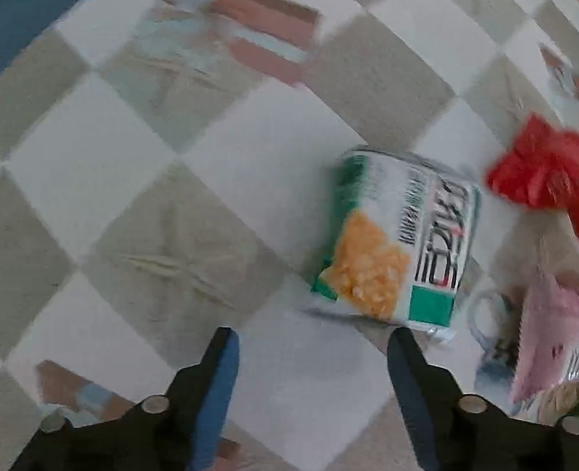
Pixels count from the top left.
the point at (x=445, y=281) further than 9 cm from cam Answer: yes
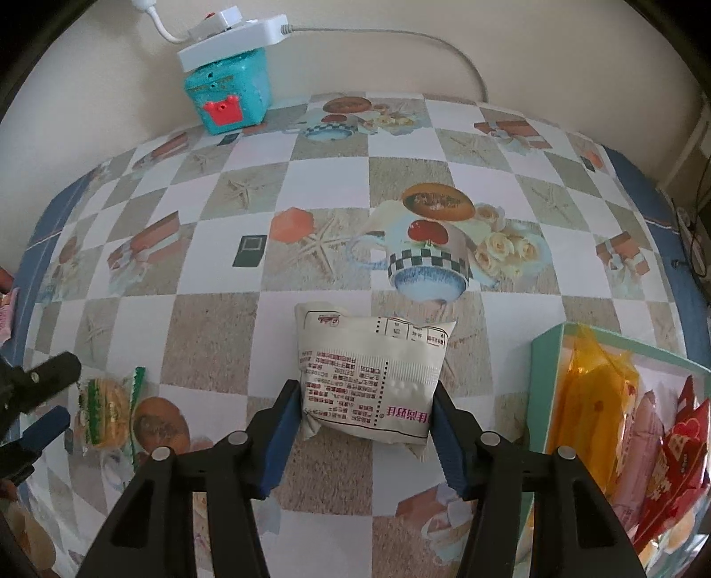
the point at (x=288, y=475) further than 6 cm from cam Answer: yes
